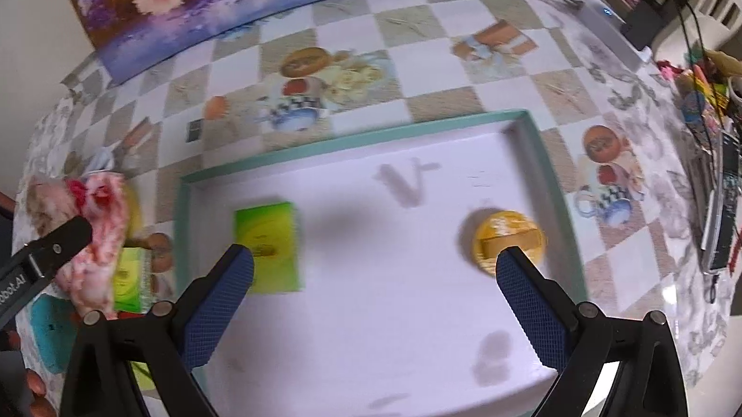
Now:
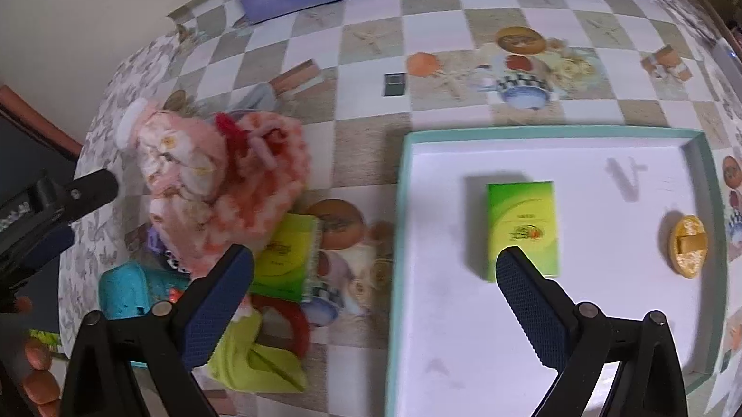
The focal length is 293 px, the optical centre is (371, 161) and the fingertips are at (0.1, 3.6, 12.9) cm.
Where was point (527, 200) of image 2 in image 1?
[263, 222]
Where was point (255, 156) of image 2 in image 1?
[89, 210]
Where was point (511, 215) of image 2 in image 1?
[248, 237]
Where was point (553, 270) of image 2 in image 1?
[292, 284]
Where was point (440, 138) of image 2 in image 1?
[201, 177]
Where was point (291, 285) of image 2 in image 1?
[132, 301]
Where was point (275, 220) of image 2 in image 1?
[114, 253]
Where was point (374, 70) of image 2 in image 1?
[183, 119]
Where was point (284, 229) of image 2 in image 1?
[122, 259]
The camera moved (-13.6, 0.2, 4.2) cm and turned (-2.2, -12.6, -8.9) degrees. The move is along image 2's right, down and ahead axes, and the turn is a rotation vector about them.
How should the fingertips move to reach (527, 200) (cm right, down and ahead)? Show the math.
Match in image 1: (263, 222)
Lens distortion: too large to triangulate
Estimated depth ~ 16.4 cm
Right of the camera ~ 9.8 cm
Down from the camera ~ 2.5 cm
Offset = (right, down, depth) - fingertips = (9.8, 2.5, 16.4) - (0.1, 3.6, 12.9) = (9.7, -1.1, 3.5) cm
Between the fingers? no
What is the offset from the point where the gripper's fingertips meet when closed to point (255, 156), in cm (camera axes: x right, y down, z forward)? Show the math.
Match in image 1: (89, 210)
Lens distortion: too large to triangulate
Estimated depth ~ 17.1 cm
Right of the camera ~ -7.2 cm
Down from the camera ~ -0.3 cm
Offset = (right, down, depth) - fingertips = (-7.2, -0.3, 17.1) - (0.1, 3.6, 12.9) = (-7.3, -3.9, 4.2) cm
Between the fingers? no
